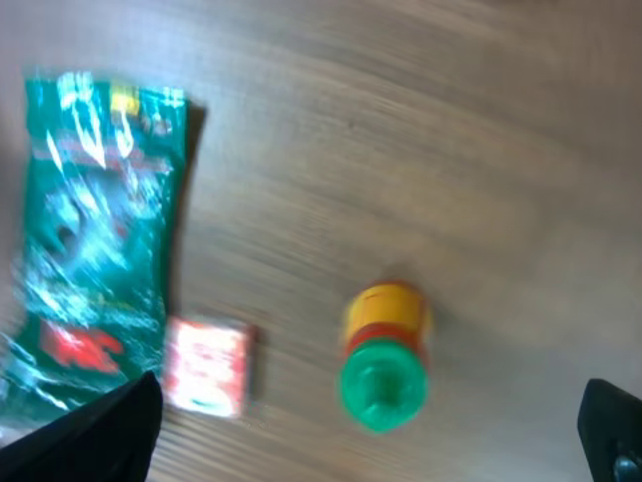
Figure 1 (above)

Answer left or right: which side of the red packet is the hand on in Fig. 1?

right

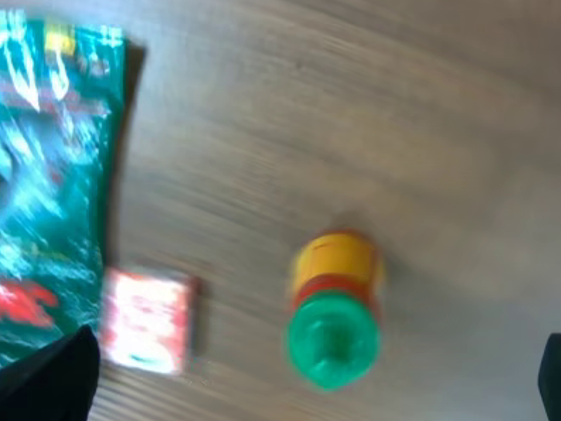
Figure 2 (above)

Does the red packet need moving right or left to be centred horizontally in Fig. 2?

right

